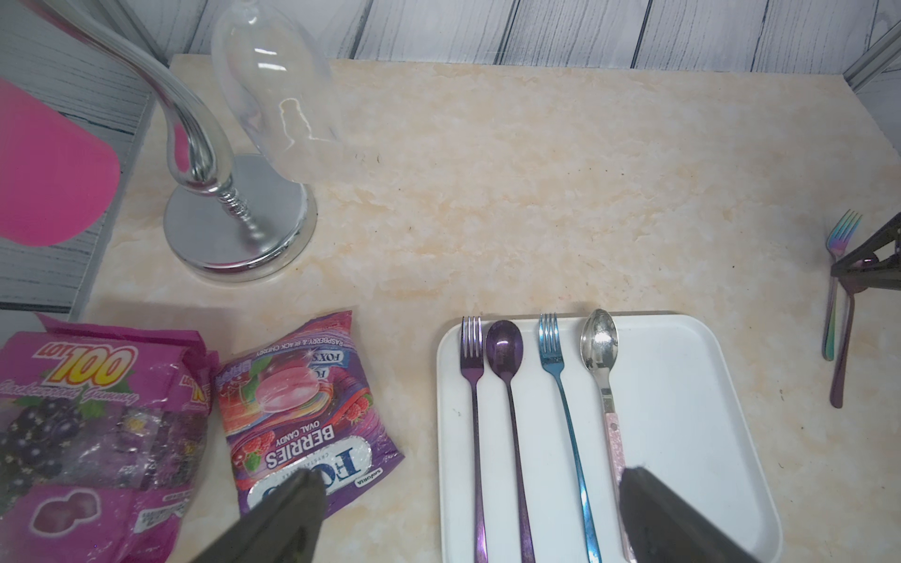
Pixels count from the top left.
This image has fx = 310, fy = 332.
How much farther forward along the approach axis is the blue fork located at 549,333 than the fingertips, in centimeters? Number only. 21.1
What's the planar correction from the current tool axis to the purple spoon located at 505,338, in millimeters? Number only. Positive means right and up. +45, -86
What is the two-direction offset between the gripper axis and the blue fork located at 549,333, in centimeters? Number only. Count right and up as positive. +9.2, -9.0
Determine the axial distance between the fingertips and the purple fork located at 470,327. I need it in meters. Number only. 0.207
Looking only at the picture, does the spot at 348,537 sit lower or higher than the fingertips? Lower
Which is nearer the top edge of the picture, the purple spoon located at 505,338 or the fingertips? The purple spoon located at 505,338
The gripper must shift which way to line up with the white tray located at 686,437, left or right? right
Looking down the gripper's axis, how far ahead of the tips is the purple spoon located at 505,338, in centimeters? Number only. 19.5
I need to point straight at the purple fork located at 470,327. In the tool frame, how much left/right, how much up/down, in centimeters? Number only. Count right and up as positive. +1.2, -8.1
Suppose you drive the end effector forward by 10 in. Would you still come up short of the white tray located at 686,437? No
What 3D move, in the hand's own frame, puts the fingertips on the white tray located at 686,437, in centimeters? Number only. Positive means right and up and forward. +22.2, -16.6, +15.5
